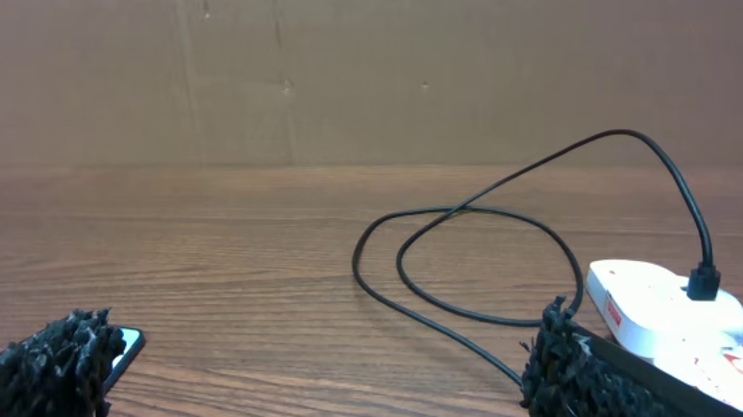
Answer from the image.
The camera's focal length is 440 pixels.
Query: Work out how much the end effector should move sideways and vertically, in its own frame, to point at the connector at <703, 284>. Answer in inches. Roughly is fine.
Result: Shift 9 inches to the right and 4 inches down.
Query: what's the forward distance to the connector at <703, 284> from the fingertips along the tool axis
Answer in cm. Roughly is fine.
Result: It's 14 centimeters.
